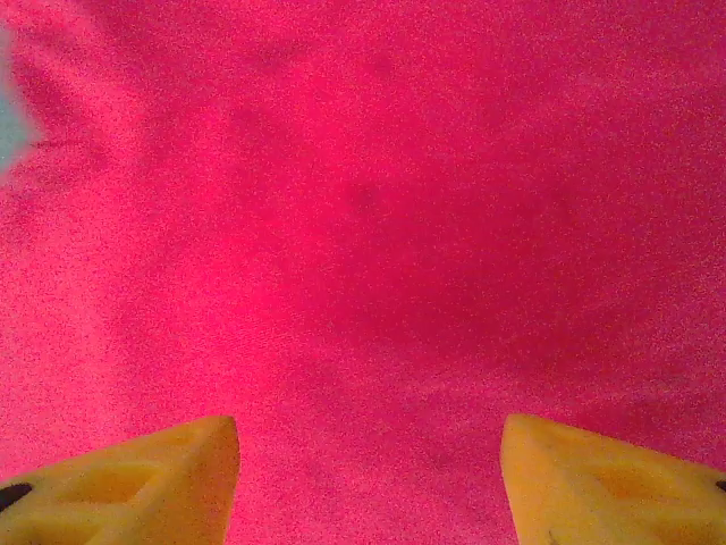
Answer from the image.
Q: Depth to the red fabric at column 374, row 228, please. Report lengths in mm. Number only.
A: 109
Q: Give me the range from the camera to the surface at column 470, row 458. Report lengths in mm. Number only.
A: 116
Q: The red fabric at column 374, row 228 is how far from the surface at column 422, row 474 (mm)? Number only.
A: 70
